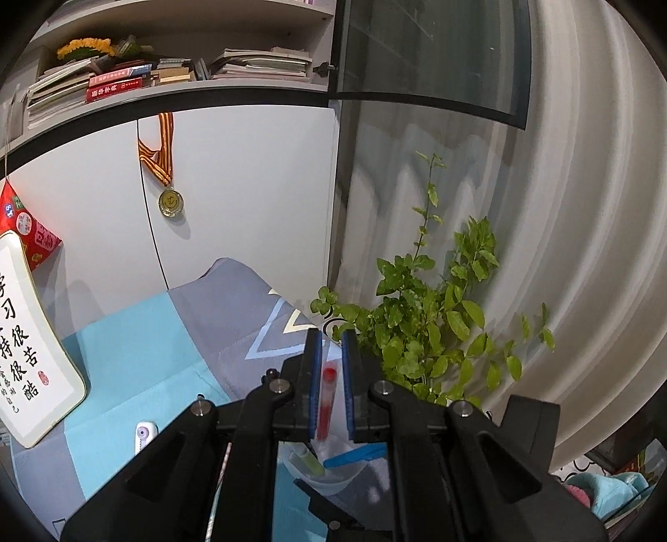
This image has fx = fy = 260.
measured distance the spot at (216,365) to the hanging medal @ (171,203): 37 centimetres
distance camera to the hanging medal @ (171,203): 45 centimetres
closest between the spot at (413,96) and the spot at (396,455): the spot at (396,455)
